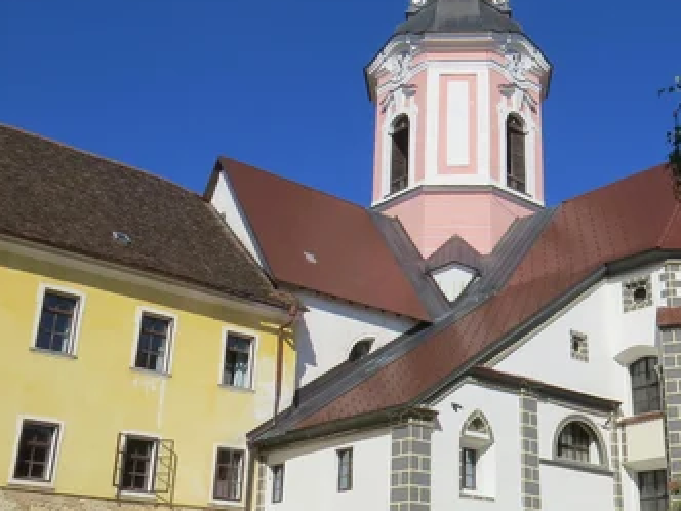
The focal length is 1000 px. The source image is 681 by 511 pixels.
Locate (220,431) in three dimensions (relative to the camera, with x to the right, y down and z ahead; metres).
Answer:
(-2.65, 3.95, 23.06)

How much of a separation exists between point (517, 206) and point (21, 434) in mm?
17625

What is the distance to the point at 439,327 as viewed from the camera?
86.8ft

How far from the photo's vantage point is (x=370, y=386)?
22.0 meters

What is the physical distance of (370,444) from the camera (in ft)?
66.1

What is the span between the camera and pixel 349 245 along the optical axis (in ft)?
96.1

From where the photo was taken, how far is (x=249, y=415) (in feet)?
77.6

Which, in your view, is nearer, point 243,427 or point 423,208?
point 243,427

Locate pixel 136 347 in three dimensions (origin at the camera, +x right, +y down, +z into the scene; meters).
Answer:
(-4.36, 1.98, 22.33)

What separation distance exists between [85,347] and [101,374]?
2.14 ft

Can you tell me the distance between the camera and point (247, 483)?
2310 centimetres

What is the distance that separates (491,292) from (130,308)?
10.7 metres

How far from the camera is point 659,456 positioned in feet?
72.4

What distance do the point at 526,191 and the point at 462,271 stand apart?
14.9 feet

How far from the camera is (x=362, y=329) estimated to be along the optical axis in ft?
88.9

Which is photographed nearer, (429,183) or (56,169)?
(56,169)

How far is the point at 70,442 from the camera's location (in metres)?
20.9

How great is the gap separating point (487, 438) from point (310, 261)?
8566 millimetres

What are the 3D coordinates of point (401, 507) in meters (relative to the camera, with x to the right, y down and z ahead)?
(1.15, 4.73, 18.90)

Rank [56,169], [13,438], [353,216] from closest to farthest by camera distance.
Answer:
[13,438] < [56,169] < [353,216]

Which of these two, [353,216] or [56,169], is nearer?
[56,169]

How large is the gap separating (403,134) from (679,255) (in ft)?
43.3

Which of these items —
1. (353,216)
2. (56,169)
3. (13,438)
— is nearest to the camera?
(13,438)
